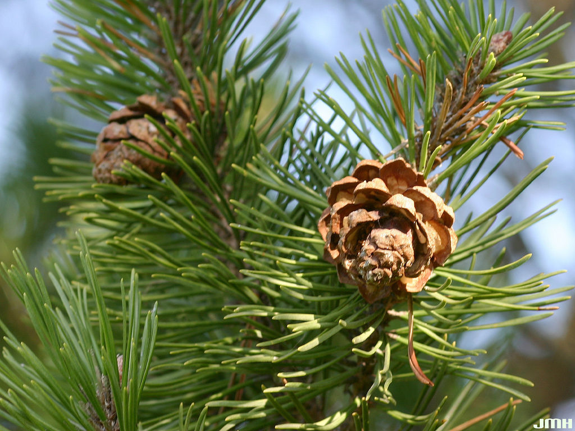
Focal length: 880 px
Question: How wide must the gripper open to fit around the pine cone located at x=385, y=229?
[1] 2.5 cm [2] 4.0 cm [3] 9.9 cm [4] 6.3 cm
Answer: [2] 4.0 cm

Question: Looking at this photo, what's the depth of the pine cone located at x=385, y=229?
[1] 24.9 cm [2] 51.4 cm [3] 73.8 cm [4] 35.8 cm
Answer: [1] 24.9 cm

